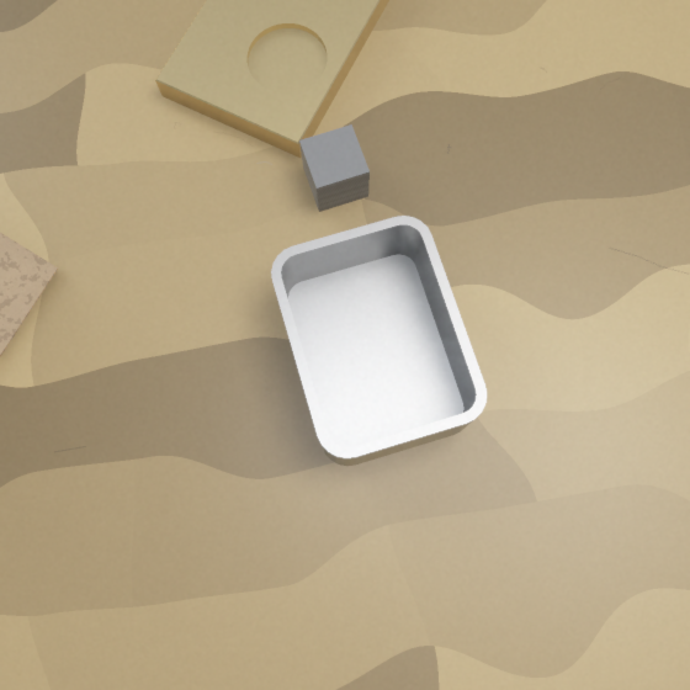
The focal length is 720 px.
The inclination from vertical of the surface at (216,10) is 90°.
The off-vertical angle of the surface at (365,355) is 90°.
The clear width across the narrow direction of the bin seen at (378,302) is 5 centimetres.
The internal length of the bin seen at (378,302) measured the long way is 7 centimetres.
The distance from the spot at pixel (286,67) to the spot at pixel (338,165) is 6 centimetres.
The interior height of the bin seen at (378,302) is 3 centimetres.
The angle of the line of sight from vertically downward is 14°.
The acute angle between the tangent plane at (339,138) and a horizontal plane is 0°.
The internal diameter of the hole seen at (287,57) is 3 centimetres.
